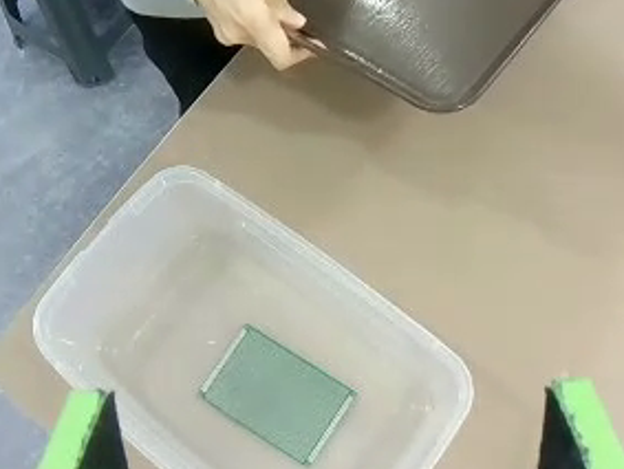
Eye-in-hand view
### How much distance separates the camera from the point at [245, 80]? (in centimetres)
81.6 centimetres

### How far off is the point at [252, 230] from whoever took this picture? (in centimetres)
67.4 centimetres

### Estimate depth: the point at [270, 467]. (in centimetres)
67.9 centimetres

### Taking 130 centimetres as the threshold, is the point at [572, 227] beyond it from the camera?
no

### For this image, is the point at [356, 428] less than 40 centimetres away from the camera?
no

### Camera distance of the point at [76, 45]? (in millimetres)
1721 millimetres

